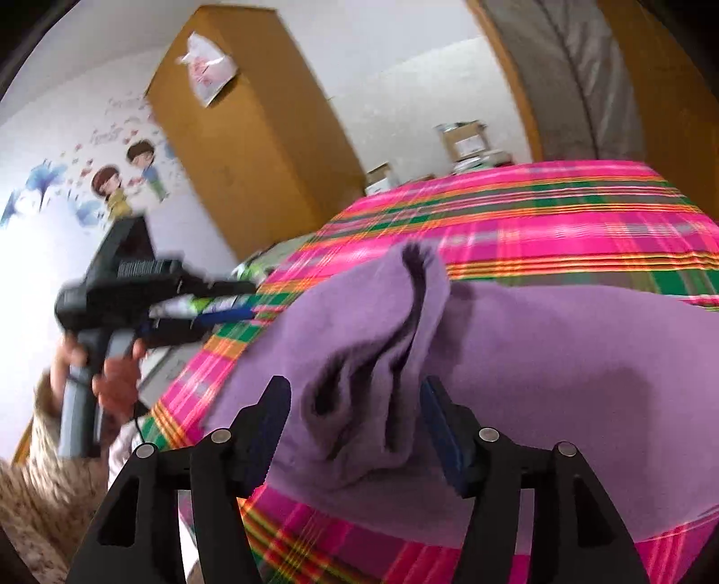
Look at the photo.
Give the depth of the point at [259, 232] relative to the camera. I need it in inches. It's 56.2 in away.
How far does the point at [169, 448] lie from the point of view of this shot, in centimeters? Close to 24.5 cm.
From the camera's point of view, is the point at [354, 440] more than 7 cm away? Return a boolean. True
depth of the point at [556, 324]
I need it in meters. 0.144 m, roughly.
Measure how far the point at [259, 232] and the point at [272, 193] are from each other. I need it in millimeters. About 292 mm apart.
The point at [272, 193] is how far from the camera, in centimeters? About 120.4 cm.
